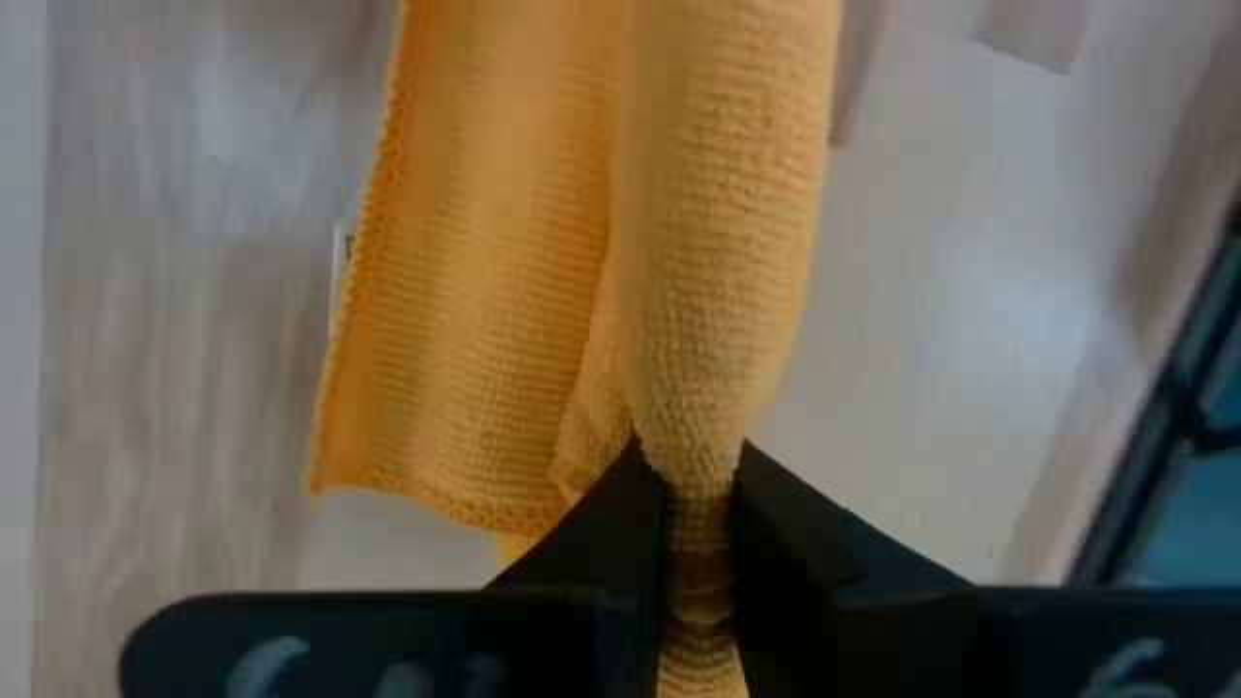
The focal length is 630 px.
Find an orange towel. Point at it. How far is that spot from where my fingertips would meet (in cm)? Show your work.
Where the fingertips would meet: pixel (684, 465), depth ≈ 11.0 cm
Orange towel: pixel (571, 309), depth ≈ 10.6 cm
Ahead = object depth − fingertip depth = 10.6 − 11.0 = -0.4 cm
Right of the fingertips ≈ -1.9 cm
Down from the fingertips ≈ -2.7 cm
Straight-line distance = √(ahead² + right² + down²) = √((-0.4)² + (-1.9)² + (-2.7)²) = 3.3 cm
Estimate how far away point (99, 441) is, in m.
0.112
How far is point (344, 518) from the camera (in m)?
0.126
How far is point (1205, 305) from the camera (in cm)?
14.3
